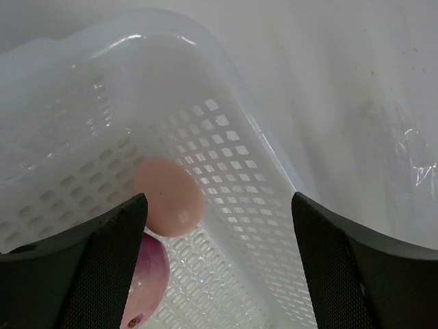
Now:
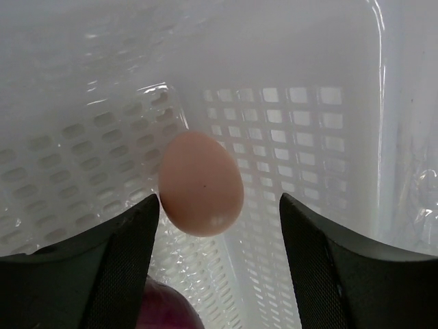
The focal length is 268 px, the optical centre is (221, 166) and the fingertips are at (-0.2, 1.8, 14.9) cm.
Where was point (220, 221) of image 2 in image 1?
[186, 219]
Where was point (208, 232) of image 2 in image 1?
[182, 230]
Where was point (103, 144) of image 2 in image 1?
[92, 185]
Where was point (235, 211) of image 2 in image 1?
[197, 210]
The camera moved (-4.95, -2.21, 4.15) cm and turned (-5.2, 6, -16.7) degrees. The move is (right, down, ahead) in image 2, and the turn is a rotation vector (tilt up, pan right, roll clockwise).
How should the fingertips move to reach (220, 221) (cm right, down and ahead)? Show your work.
Match in image 1: (186, 219)
Lens distortion: small
Corrected for the turn = (186, 219) rotated by (5.2, -6, 16.7) degrees = (147, 179)
Parallax in x = 147 - 220 = -73 px
Pixels from centre = 147 - 221 = -74 px
Depth = (focal length · move right - pixels from centre · move ahead) / parallax = (268 · (-4.95) - (-74) · 4.15) / (-73) = (-1326.6 - (-307.1)) / (-73) = -1019.5 / (-73) = 14.0 cm
Right of the camera = (x - centre x) · depth / focal length = (220 - 221) · 14.0 / 268 = -0.1 cm
Down from the camera = (y - centre y) · depth / focal length = (221 - 166) · 14.0 / 268 = 2.9 cm
From the fingertips = (right, down, depth) - fingertips = (-0.1, 2.9, 14.0) - (-0.2, 1.8, 14.9) = (0.1, 1.1, -0.9) cm
Between the fingers? yes
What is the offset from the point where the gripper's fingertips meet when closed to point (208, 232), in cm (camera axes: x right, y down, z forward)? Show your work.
Match in image 1: (182, 230)
Lens distortion: small
Corrected for the turn = (182, 230) rotated by (5.2, -6, 16.7) degrees = (140, 188)
Parallax in x = 140 - 208 = -68 px
Pixels from centre = 140 - 221 = -81 px
Depth = (focal length · move right - pixels from centre · move ahead) / parallax = (268 · (-4.95) - (-81) · 4.15) / (-68) = (-1326.6 - (-336.15)) / (-68) = -990.45 / (-68) = 14.6 cm
Right of the camera = (x - centre x) · depth / focal length = (208 - 221) · 14.6 / 268 = -0.7 cm
Down from the camera = (y - centre y) · depth / focal length = (232 - 166) · 14.6 / 268 = 3.6 cm
From the fingertips = (right, down, depth) - fingertips = (-0.7, 3.6, 14.6) - (-0.2, 1.8, 14.9) = (-0.5, 1.8, -0.3) cm
Between the fingers? yes
